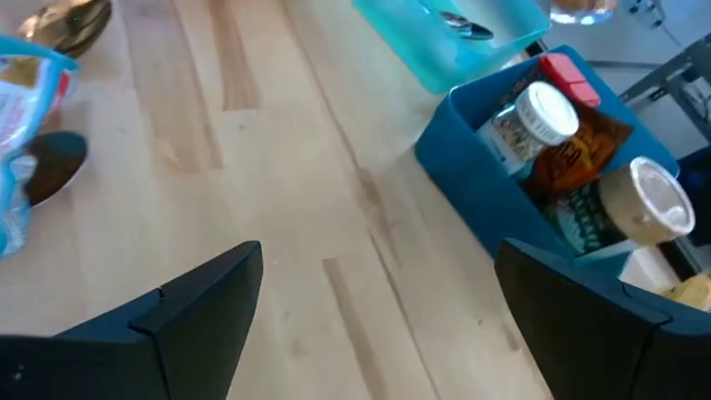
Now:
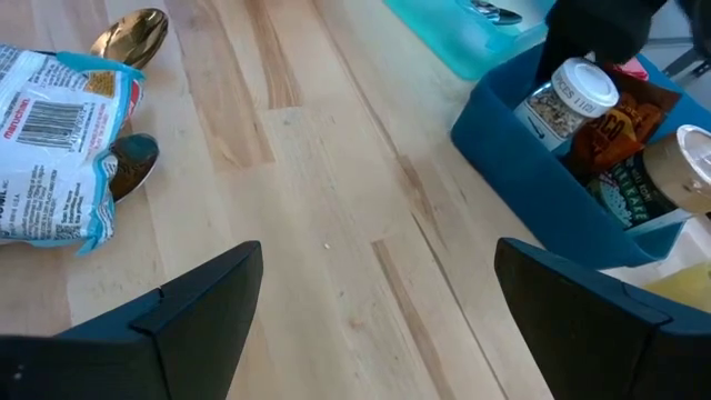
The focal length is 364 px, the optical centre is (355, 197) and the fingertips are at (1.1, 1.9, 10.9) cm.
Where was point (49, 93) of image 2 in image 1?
out of view
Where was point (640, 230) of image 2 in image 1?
[591, 257]
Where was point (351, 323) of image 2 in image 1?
[294, 349]
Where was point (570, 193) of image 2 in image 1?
[527, 217]
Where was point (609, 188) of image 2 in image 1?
[565, 214]
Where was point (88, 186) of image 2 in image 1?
out of view
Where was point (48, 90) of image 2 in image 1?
out of view
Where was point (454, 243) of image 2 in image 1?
[409, 263]
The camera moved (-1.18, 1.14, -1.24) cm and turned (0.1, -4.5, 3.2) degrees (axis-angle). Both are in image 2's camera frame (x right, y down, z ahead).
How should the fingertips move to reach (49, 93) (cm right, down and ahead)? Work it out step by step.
In image 1: out of view, so can't triangulate
Depth by eye ≈ 19.0 cm
Right of the camera ≈ -16.2 cm
Down from the camera ≈ -5.5 cm
Offset = (right, down, depth) - fingertips = (-16.2, -5.5, 19.0) - (1.1, 1.9, 10.9) = (-17.3, -7.4, 8.1) cm
If I closed now, would that point be between the fingertips? no
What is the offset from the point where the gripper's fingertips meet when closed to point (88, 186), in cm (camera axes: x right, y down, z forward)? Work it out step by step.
In image 1: out of view, so can't triangulate
Depth by eye ≈ 18.1 cm
Right of the camera ≈ -13.5 cm
Down from the camera ≈ -0.6 cm
Offset = (right, down, depth) - fingertips = (-13.5, -0.6, 18.1) - (1.1, 1.9, 10.9) = (-14.6, -2.5, 7.2) cm
If I closed now, would that point be between the fingertips? no
